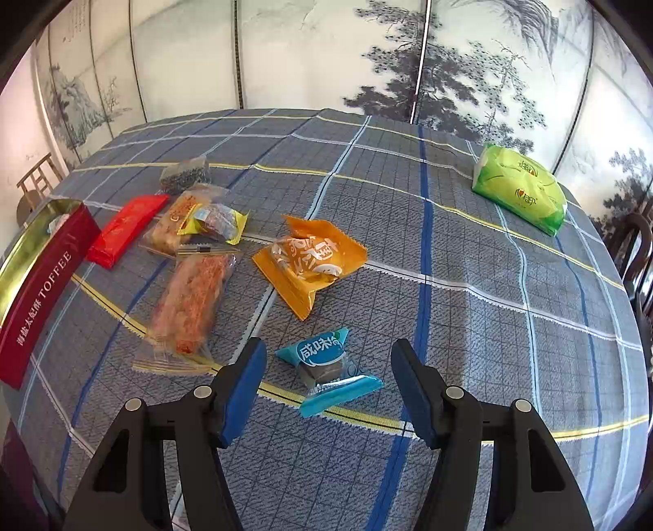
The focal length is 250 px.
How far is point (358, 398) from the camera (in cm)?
12.8
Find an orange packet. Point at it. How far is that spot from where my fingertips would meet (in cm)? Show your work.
Where the fingertips would meet: pixel (329, 346), depth ≈ 12.9 cm
Orange packet: pixel (307, 260), depth ≈ 15.3 cm
Ahead = object depth − fingertip depth = 15.3 − 12.9 = 2.4 cm
Right of the fingertips ≈ -1.3 cm
Down from the fingertips ≈ -4.6 cm
Total distance = √(ahead² + right² + down²) = √(2.4² + (-1.3)² + (-4.6)²) = 5.3 cm
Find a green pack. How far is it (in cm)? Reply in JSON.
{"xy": [509, 177], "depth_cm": 22.5}
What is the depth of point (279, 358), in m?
0.143
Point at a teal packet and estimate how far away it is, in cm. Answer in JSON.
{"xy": [334, 380], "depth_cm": 11.2}
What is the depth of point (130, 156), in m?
0.352
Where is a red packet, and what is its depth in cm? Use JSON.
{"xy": [125, 225], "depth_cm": 19.8}
